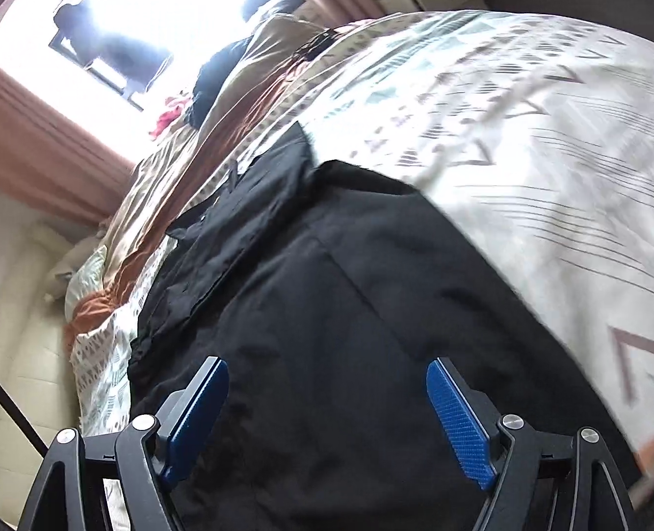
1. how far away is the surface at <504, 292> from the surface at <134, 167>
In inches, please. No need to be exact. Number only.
72
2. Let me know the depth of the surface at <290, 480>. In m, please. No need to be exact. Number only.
0.18
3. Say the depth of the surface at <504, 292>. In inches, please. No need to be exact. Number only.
7
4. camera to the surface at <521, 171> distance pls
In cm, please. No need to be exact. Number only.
20
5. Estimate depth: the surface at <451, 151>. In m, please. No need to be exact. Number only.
0.26
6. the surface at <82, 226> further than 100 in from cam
no
